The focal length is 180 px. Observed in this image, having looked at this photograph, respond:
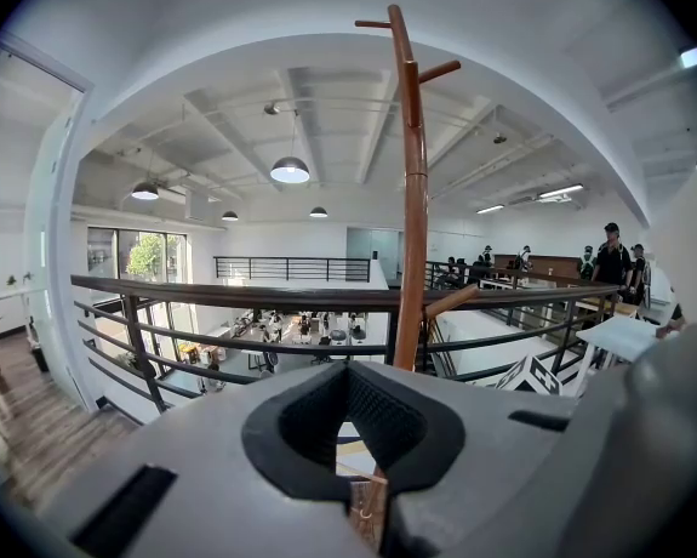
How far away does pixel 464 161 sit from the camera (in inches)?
180.15

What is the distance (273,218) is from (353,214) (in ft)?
11.610

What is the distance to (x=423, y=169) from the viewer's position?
225 mm

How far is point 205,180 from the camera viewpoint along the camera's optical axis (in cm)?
497.7

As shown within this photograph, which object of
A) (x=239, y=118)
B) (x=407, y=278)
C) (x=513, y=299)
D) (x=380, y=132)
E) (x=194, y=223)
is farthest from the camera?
(x=194, y=223)

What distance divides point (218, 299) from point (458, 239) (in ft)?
29.494

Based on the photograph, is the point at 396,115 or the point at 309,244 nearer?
the point at 396,115

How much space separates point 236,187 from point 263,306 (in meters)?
8.028

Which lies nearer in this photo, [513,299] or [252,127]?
[513,299]

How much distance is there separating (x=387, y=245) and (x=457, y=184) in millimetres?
3810

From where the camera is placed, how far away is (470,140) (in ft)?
11.325

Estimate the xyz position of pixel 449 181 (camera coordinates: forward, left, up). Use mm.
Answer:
(6184, -3962, 3798)

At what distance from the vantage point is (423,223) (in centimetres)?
23.6

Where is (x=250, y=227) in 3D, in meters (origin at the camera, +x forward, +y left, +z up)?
(7.570, 4.463, 2.336)

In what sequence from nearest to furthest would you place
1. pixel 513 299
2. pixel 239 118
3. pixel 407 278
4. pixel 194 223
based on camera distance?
pixel 407 278 → pixel 513 299 → pixel 239 118 → pixel 194 223

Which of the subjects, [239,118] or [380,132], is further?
[380,132]

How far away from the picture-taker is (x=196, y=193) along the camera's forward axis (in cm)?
408.8

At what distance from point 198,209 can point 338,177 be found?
5.138 meters

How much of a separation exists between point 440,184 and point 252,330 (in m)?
11.140

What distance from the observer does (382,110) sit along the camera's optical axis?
2928 millimetres

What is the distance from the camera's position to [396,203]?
295.51 inches

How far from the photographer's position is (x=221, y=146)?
3.572 metres

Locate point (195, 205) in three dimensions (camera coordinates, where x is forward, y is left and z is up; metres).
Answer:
(4.133, 4.390, 2.094)
